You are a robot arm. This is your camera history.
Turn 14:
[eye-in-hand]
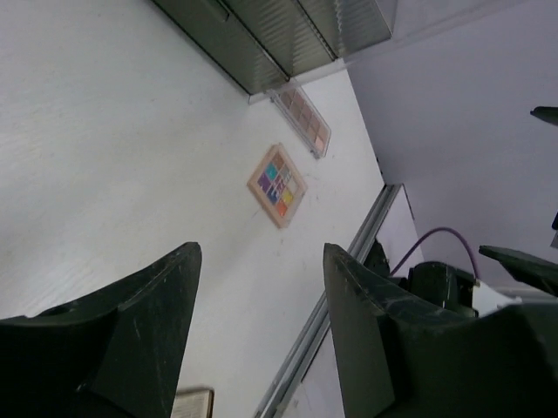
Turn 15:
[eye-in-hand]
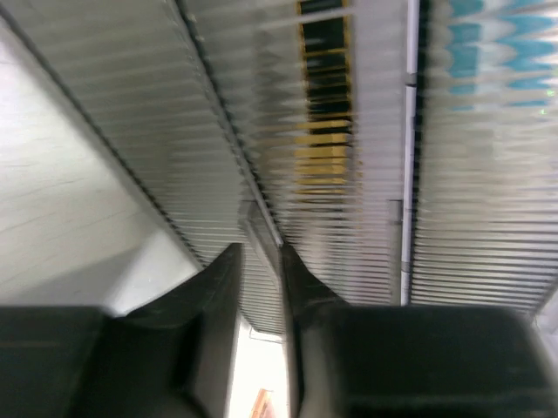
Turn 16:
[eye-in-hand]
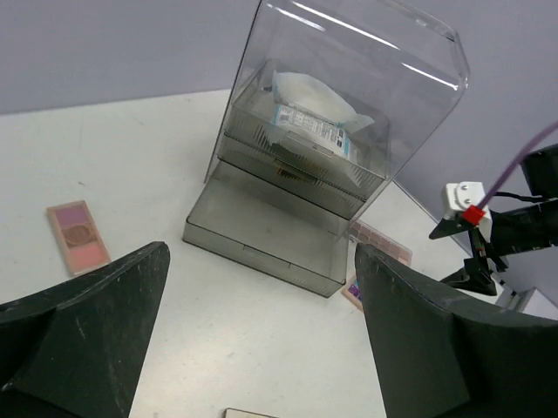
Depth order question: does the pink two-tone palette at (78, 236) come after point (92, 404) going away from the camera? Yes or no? yes
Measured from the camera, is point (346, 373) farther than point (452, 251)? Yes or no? no
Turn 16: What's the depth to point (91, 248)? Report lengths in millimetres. 435
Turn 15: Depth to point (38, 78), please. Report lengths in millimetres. 105
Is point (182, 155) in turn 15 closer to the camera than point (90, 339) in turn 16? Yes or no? no
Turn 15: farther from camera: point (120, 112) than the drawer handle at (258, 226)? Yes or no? no
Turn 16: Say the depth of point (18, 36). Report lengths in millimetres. 469
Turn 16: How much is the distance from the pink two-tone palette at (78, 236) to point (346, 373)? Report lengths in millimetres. 394
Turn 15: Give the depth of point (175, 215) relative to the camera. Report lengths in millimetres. 152
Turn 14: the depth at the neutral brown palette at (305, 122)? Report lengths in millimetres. 453
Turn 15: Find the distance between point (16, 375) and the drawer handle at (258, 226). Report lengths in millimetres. 105
